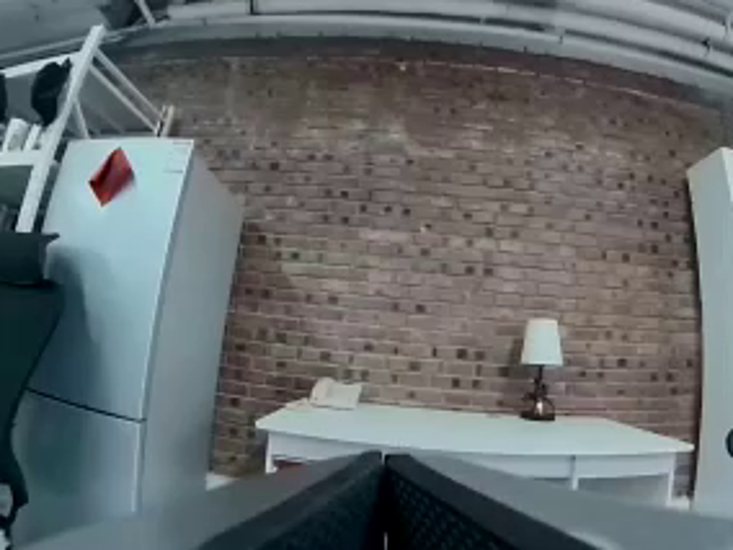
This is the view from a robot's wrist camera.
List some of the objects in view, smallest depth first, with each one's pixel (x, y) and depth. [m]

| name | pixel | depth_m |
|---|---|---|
| white desk | [569, 450] | 0.902 |
| white refrigerator | [117, 414] | 0.926 |
| red cloth | [114, 174] | 1.051 |
| white telephone | [329, 393] | 1.342 |
| table lamp | [540, 349] | 1.360 |

